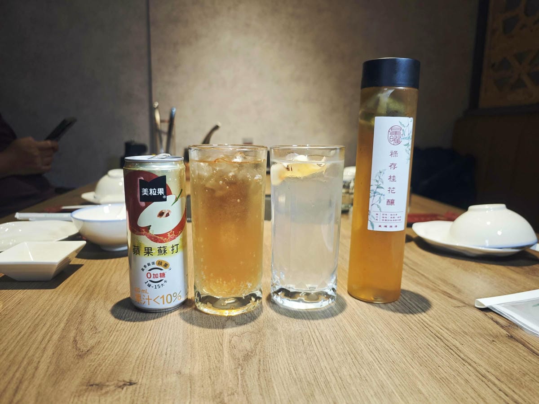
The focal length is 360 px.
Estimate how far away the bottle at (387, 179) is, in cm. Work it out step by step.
Opposite edges: (392, 57), (372, 302)
True span ≈ 25.3 cm
Span in pixels = √((392 - 372)² + (302 - 57)²) = 246 px
Distance = focal length × true span / span in pixels = 360 × 25.3 / 246 = 37.0 cm
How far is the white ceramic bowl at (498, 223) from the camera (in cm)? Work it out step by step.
Opposite edges: (449, 230), (534, 230)
True span ≈ 12.7 cm
Span in pixels = 534 - 449 = 85 px
Distance = focal length × true span / span in pixels = 360 × 12.7 / 85 = 53.8 cm
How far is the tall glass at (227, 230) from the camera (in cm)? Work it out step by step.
Opposite edges: (227, 144), (227, 316)
True span ≈ 16.9 cm
Span in pixels = 316 - 144 = 172 px
Distance = focal length × true span / span in pixels = 360 × 16.9 / 172 = 35.4 cm
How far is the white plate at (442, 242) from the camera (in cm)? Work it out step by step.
Opposite edges: (412, 225), (519, 252)
True span ≈ 17.1 cm
Span in pixels = √((519 - 412)² + (252 - 225)²) = 110 px
Distance = focal length × true span / span in pixels = 360 × 17.1 / 110 = 56.0 cm
